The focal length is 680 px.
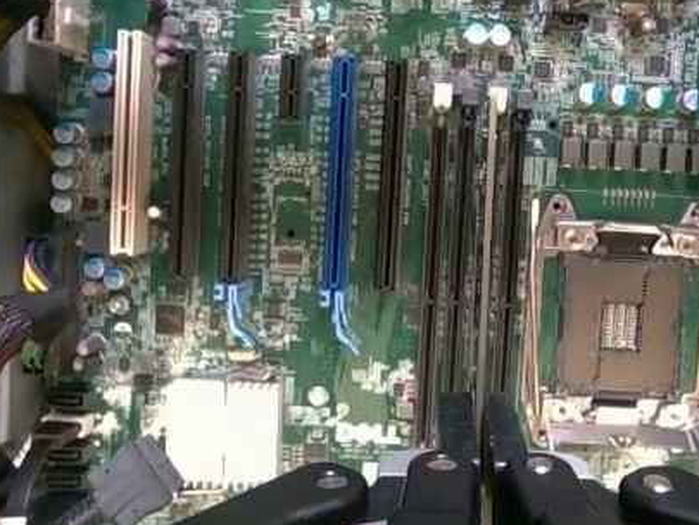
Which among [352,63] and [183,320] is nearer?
[352,63]

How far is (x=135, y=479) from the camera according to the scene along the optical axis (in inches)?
8.82

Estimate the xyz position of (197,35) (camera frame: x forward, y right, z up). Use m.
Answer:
(0.269, -0.060, 0.090)

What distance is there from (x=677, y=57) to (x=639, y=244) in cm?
7.6

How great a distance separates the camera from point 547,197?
26.4 centimetres

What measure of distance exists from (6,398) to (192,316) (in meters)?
0.077

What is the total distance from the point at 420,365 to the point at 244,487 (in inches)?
3.38

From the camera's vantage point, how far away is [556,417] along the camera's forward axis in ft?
0.885

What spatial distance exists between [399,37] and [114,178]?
121 millimetres

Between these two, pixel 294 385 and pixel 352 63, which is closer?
pixel 352 63

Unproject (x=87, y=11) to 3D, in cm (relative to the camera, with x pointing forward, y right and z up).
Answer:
(26.9, -10.2, 9.8)

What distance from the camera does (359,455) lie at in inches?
11.11

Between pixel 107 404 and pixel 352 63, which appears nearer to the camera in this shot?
pixel 352 63

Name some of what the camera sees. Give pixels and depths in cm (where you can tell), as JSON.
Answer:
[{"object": "processor socket", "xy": [623, 318], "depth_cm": 26.6}, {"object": "ram", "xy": [489, 247]}]

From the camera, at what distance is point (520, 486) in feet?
0.341

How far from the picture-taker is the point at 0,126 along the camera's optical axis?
10.08 inches

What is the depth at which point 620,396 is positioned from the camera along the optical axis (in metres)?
0.269

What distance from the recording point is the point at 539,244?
0.868ft
